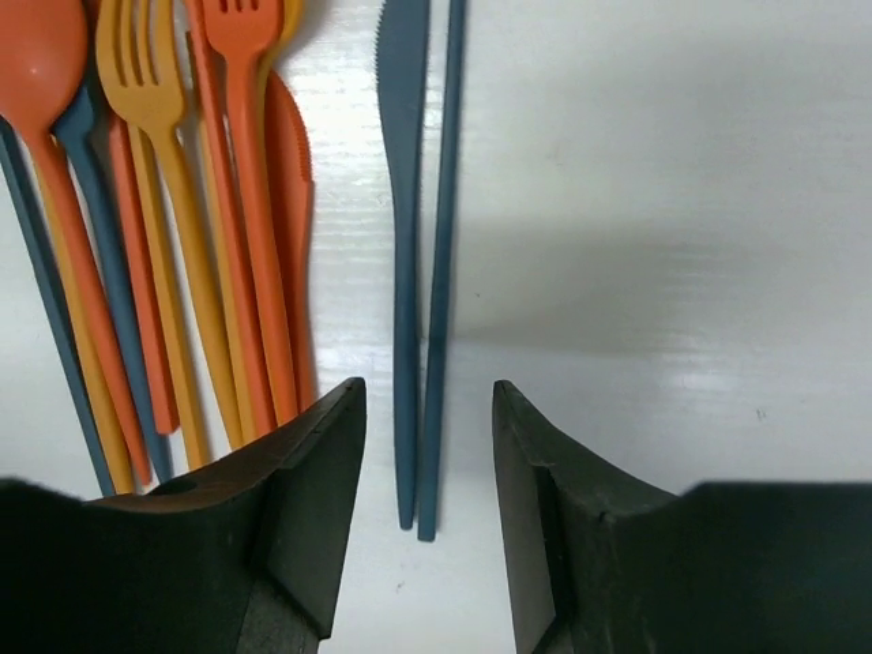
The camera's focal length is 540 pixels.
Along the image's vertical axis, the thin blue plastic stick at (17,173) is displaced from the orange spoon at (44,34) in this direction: down.
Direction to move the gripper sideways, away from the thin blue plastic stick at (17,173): right.
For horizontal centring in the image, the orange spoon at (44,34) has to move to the right.
